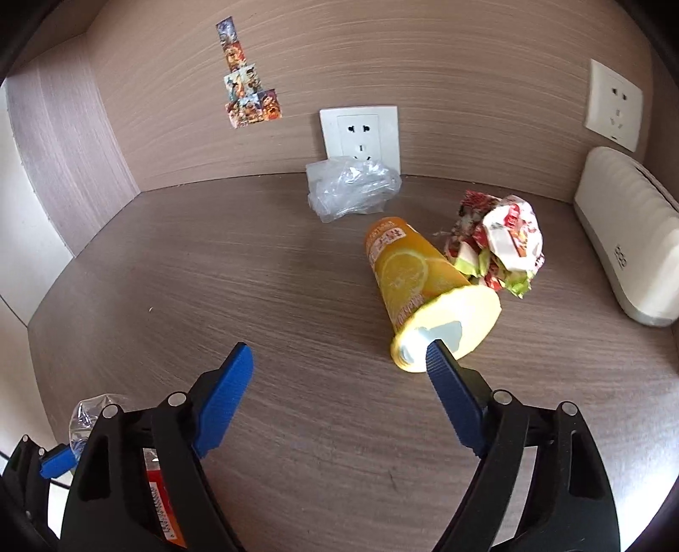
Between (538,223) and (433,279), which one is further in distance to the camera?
(538,223)

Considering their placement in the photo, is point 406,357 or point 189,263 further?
point 189,263

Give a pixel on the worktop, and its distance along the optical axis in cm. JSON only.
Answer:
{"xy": [296, 263], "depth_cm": 20.2}

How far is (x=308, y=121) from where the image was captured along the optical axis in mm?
267

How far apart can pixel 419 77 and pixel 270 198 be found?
0.214 m

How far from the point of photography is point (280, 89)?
0.241 m

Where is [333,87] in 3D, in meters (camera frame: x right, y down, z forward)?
(-0.006, -0.206, 0.226)

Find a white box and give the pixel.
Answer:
(627, 254)

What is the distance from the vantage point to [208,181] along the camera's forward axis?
0.385 m

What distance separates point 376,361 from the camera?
138mm

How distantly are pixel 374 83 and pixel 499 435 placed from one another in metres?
0.290

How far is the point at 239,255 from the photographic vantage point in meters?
0.222

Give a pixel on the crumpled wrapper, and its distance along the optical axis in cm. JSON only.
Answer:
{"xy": [496, 242], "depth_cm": 11.8}

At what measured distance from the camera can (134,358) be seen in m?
0.157

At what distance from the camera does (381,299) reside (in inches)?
6.55

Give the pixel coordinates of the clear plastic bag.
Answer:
[352,189]

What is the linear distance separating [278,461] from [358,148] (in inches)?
11.58

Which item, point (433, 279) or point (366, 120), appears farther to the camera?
point (366, 120)

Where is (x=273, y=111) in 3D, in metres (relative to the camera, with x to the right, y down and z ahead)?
(-0.081, -0.207, 0.266)

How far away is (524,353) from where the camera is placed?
122 mm

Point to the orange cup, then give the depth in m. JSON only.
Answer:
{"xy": [407, 276], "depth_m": 0.118}

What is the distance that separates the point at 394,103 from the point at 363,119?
0.037 m
